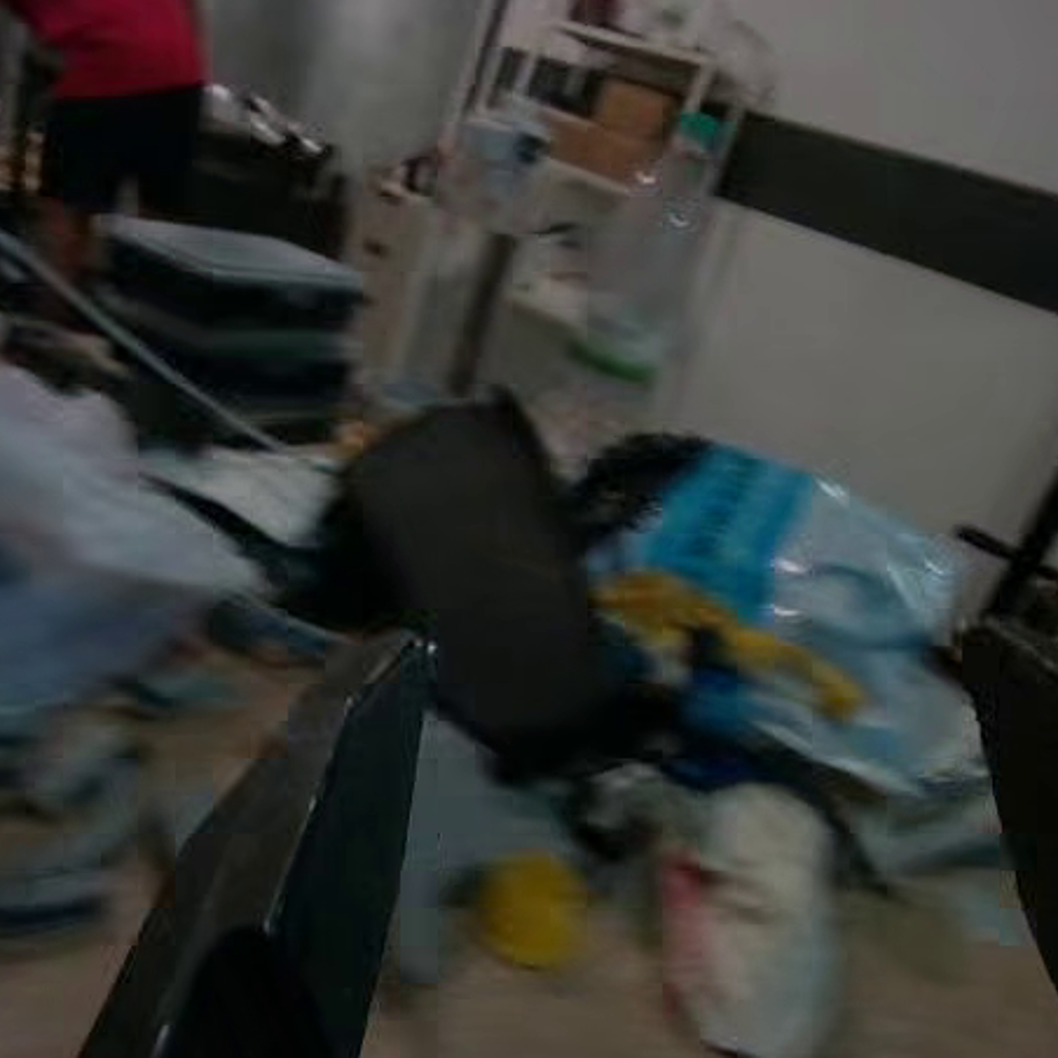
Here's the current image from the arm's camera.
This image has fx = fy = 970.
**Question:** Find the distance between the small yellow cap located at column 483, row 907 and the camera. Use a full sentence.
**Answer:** The depth of the small yellow cap located at column 483, row 907 is 29.3 centimetres.

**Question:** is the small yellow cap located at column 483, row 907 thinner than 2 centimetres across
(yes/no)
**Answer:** No

